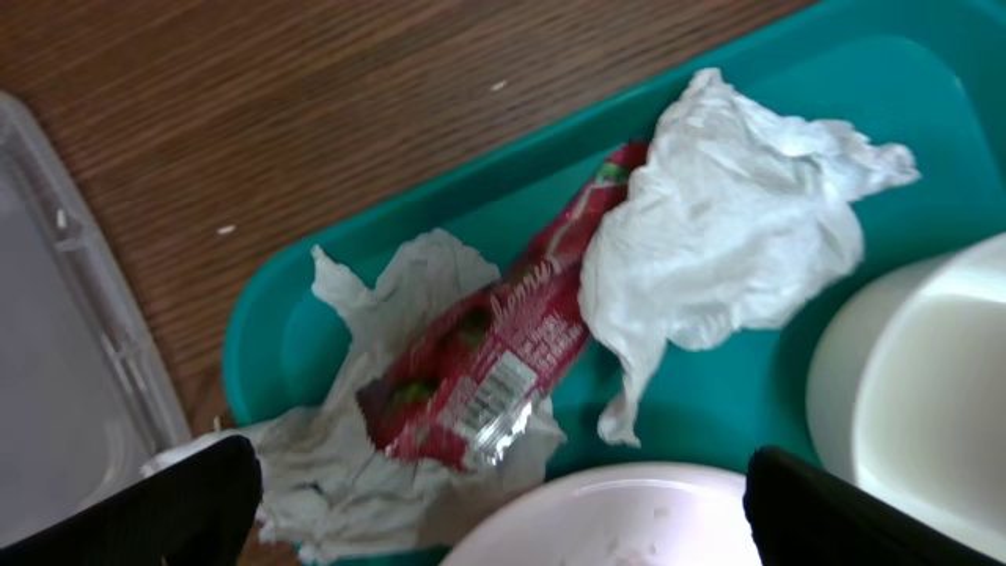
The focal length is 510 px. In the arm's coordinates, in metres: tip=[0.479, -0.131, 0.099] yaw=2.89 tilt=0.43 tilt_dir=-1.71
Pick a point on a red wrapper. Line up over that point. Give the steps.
Red wrapper: at (502, 360)
Where the gripper would land: (510, 395)
Gap right in the image ≈ -0.002 m
Gap up in the image ≈ 0.011 m
Image right, in the arm's axes = (cos(yaw), sin(yaw)) = (cos(2.89), sin(2.89)) = (-0.969, 0.249)
Image up, in the arm's axes = (-sin(yaw), cos(yaw)) = (-0.249, -0.969)
Move = gap right * image right + gap up * image up = -0.002 * (-0.969, 0.249) + 0.011 * (-0.249, -0.969) = (-0.001, -0.011) m
Goal = tip + move = (0.479, -0.131) + (-0.001, -0.011) = (0.478, -0.142) m
Length of the move = sqrt((-0.001)^2 + (-0.011)^2) = 0.011 m
Already lined up (within 0.02 m)? 0.011 < 0.02, so yes
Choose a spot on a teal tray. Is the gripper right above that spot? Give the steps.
Teal tray: at (881, 63)
Where the gripper would land: (510, 395)
Gap right in the image ≈ 0.130 m
Gap up in the image ≈ 0.113 m
Image right, in the arm's axes = (cos(yaw), sin(yaw)) = (cos(2.89), sin(2.89)) = (-0.969, 0.249)
Image up, in the arm's axes = (-sin(yaw), cos(yaw)) = (-0.249, -0.969)
Move = gap right * image right + gap up * image up = 0.130 * (-0.969, 0.249) + 0.113 * (-0.249, -0.969) = (-0.154, -0.077) m
Goal = tip + move = (0.479, -0.131) + (-0.154, -0.077) = (0.325, -0.208) m
Length of the move = sqrt((-0.154)^2 + (-0.077)^2) = 0.172 m
Lined up (within 0.02 m)? 0.172 >= 0.02, so no
